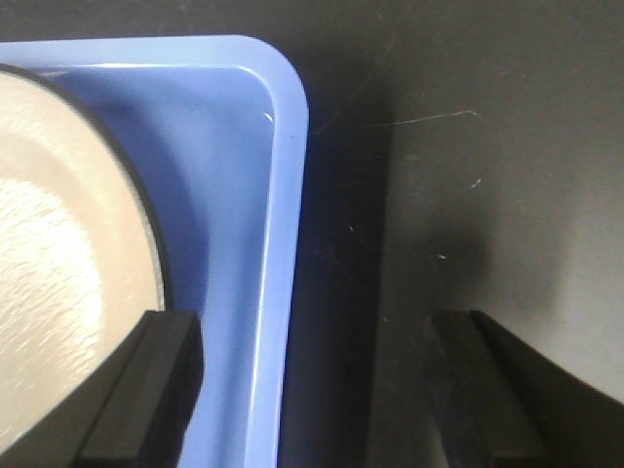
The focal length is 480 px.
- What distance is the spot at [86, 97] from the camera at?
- 23.9cm.
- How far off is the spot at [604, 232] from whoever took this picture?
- 17.9cm.
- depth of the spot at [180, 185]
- 23.1cm.
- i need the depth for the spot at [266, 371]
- 16.6cm.
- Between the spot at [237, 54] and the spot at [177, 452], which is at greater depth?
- The spot at [237, 54].
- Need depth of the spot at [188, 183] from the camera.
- 22.9cm.
